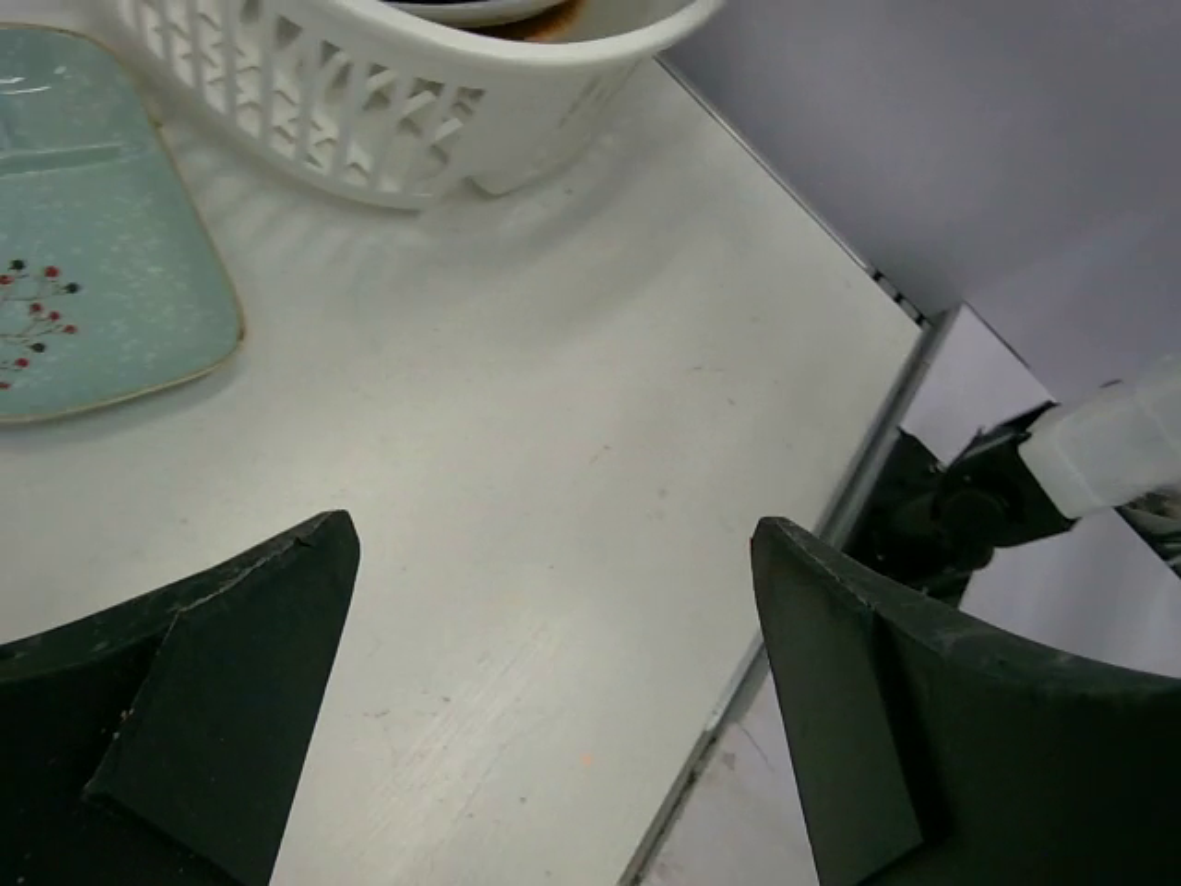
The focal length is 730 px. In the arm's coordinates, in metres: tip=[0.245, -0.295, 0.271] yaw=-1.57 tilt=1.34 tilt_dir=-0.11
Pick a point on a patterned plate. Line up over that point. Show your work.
Patterned plate: pixel (117, 294)
Spot straight below the gripper: (352, 676)
Offset right in the picture ≈ -0.144 m
Offset up in the picture ≈ 0.177 m
Picture right, in the arm's axes = (cos(yaw), sin(yaw)) = (cos(-1.57), sin(-1.57)) = (0.001, -1.000)
Picture up, in the arm's axes = (-sin(yaw), cos(yaw)) = (1.000, 0.001)
Move = offset right · picture right + offset up · picture up = -0.144 · (0.001, -1.000) + 0.177 · (1.000, 0.001) = (0.177, 0.144) m
Goal = tip + move = (0.245, -0.295) + (0.177, 0.144) = (0.422, -0.151) m
Length of the move = √(0.177² + 0.144²) = 0.228 m
Lined up to begin with (within 0.02 m)? 0.228 ≥ 0.02, so no
